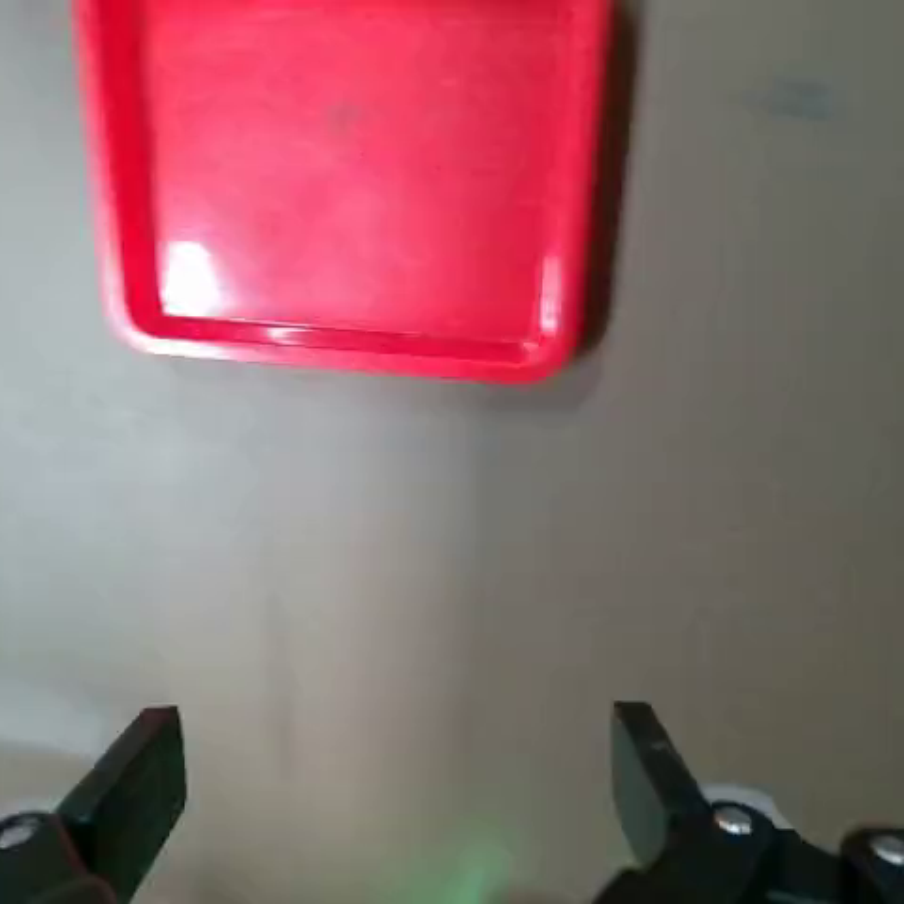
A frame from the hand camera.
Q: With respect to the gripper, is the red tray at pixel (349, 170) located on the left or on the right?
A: Left
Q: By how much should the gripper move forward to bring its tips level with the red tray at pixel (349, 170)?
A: ~0.354 m
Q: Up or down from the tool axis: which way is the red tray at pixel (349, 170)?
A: Up
